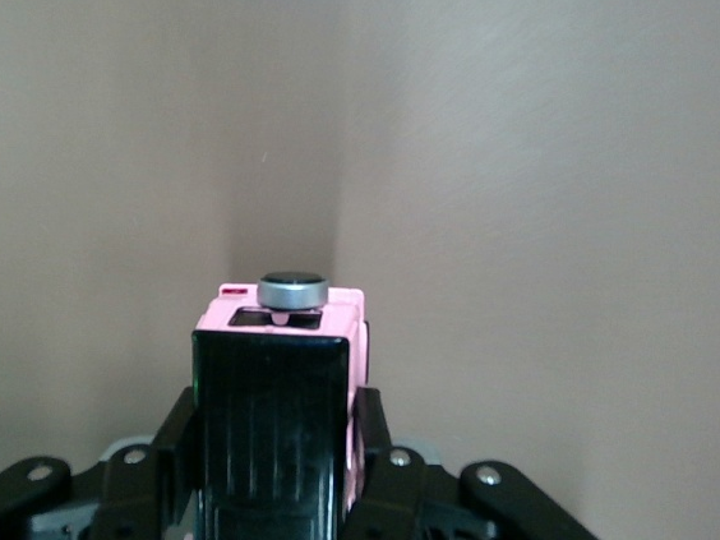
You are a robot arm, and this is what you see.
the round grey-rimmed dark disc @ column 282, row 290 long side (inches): 0.9
